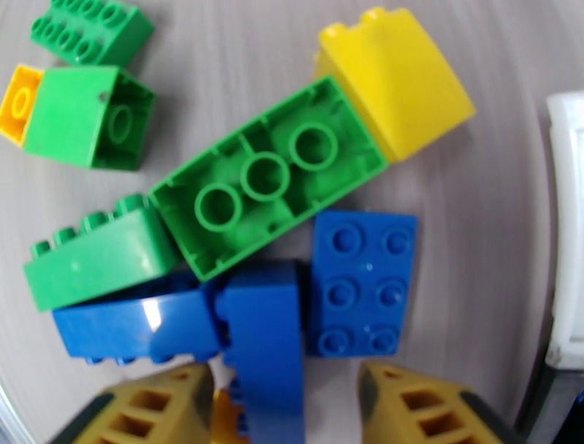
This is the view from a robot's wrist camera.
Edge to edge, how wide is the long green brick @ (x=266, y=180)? Roughly 0.031 metres
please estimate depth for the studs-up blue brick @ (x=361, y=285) Roughly 0.090 metres
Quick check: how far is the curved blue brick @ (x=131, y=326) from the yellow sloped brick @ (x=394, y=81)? Roughly 0.102 metres
